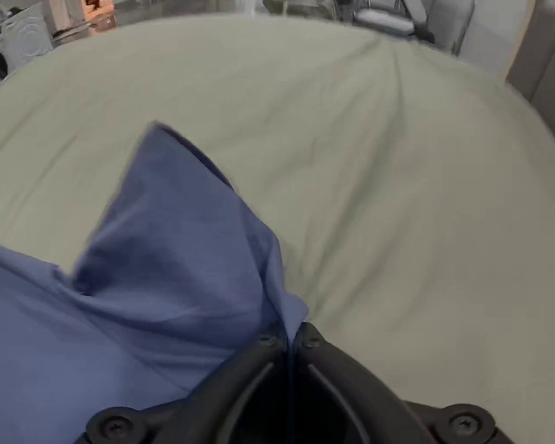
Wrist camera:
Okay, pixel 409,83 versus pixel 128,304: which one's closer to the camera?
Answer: pixel 128,304
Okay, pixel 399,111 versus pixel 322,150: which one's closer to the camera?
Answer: pixel 322,150
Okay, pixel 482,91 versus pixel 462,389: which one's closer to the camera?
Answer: pixel 462,389
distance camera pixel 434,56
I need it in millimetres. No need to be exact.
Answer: 492 mm
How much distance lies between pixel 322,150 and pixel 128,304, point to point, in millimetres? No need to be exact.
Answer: 207 mm
